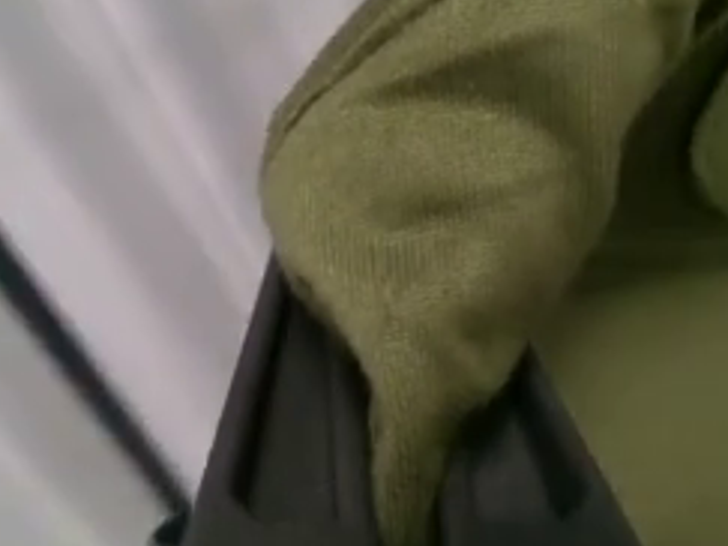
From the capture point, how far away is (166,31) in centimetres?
107.1

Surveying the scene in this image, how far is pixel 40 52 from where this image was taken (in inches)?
40.95

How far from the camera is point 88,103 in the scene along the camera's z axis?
1.088 metres

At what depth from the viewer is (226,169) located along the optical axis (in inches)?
46.11

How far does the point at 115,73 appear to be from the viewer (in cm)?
108.0

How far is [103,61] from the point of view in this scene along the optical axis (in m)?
1.070

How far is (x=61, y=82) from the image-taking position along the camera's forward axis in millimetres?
1065

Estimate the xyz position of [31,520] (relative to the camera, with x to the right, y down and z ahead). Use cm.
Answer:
(-46.7, 34.8, 133.0)

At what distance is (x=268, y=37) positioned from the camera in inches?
44.36

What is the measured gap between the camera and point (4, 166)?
3.569 feet

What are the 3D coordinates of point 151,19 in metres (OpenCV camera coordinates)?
(-0.238, -0.283, 1.060)
